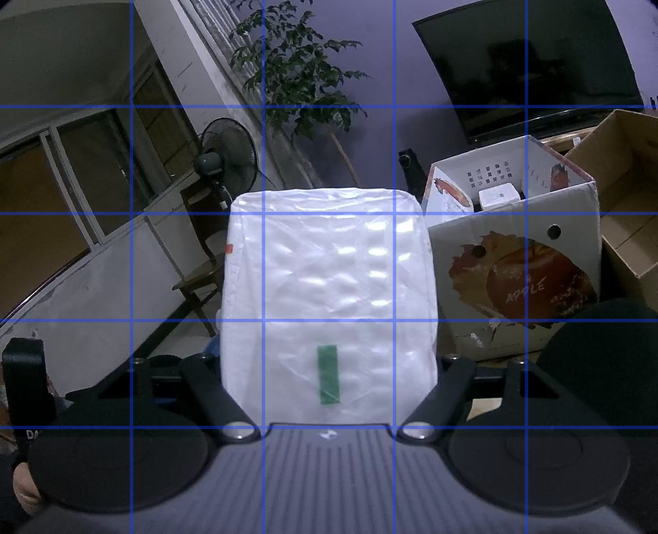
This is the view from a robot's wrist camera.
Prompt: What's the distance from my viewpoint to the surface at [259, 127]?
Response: approx. 1.53 metres

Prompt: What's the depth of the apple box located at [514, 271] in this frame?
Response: approx. 0.28 metres

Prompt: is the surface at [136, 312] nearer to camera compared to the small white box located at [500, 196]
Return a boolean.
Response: false

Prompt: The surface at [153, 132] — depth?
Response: approx. 2.49 metres

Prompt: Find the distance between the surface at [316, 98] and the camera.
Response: approx. 1.31 metres

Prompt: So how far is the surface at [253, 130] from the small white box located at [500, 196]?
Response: approx. 1.41 metres

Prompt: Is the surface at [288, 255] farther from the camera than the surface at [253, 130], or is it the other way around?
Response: the surface at [253, 130]

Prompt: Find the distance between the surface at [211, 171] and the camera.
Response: approx. 1.34 metres

